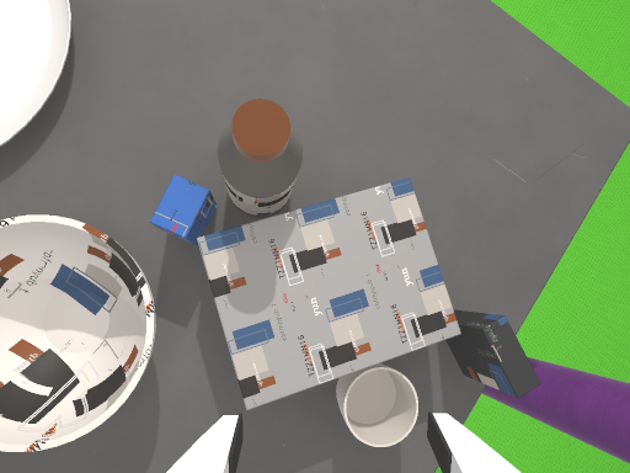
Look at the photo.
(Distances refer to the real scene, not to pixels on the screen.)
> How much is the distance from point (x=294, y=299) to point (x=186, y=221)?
~8.9 cm
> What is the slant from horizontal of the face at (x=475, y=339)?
~90°
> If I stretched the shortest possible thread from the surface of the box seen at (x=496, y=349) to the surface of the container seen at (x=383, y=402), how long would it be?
~5.2 cm
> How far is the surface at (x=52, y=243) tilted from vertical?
~32°
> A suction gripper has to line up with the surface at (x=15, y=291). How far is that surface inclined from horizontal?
~45°
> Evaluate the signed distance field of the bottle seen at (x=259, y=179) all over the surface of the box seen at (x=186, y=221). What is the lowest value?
~1.2 cm
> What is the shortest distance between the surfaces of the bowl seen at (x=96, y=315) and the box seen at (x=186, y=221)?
~2.3 cm
